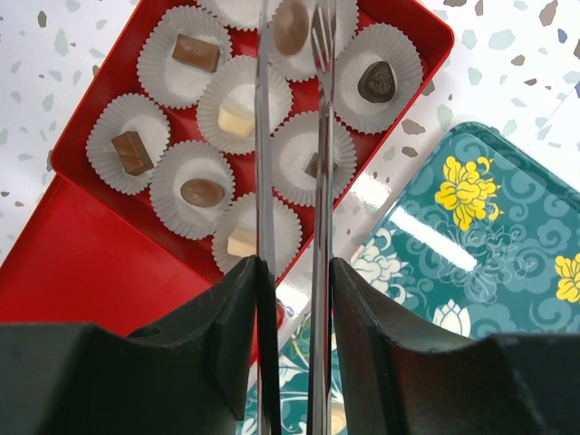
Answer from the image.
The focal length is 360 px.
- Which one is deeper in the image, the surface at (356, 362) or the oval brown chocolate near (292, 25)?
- The oval brown chocolate near (292, 25).
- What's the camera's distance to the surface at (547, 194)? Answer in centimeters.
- 30.2 cm.
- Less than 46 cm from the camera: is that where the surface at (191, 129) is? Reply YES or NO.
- YES.
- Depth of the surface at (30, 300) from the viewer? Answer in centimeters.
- 35.0 cm.
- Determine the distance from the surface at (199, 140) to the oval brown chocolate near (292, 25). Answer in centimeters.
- 12.1 cm.
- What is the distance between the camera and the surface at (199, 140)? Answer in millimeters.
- 315 mm.
